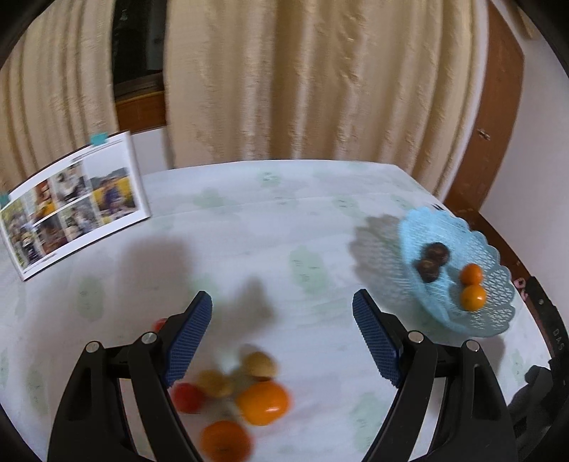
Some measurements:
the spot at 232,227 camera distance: 29.9 cm
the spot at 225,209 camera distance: 32.8 cm
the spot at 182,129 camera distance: 50.6 cm
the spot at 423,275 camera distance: 23.5 cm
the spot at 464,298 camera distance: 20.3 cm
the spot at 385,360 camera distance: 6.9 cm
